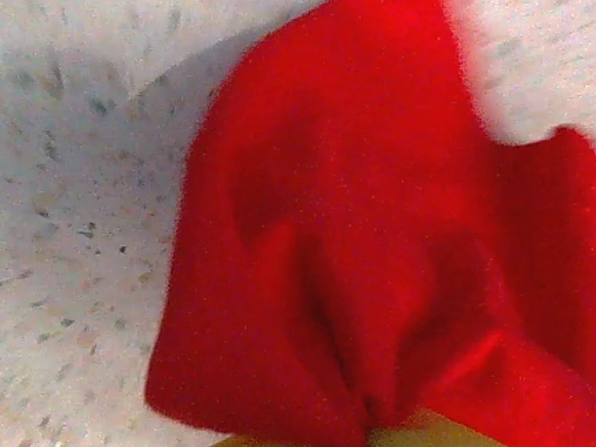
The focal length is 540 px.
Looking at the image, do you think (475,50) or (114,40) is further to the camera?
(475,50)

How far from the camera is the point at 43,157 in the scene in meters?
0.117

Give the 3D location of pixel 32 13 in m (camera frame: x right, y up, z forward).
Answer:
(-0.052, 0.042, 0.112)

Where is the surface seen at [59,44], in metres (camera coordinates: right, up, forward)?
(-0.048, 0.037, 0.115)

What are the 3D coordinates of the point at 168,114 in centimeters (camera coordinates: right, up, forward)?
(-2.9, 2.5, 12.5)

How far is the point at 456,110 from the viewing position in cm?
15.1

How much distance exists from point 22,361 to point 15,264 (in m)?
0.022

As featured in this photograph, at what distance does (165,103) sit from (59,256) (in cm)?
4.1

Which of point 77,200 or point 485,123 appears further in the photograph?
point 485,123

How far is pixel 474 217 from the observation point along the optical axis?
5.96 inches

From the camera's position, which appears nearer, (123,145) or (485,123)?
(123,145)

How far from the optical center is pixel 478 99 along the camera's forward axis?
0.516ft

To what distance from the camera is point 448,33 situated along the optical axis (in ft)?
0.481

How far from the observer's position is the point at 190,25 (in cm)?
12.3

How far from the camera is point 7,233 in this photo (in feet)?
0.385

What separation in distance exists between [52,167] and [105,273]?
0.026 metres

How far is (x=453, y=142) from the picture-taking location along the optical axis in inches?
5.99

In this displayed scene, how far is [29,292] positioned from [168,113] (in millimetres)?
49

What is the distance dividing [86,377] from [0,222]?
0.040 m

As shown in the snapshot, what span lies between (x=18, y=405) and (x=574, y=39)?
0.189m

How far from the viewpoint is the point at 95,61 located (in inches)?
4.63
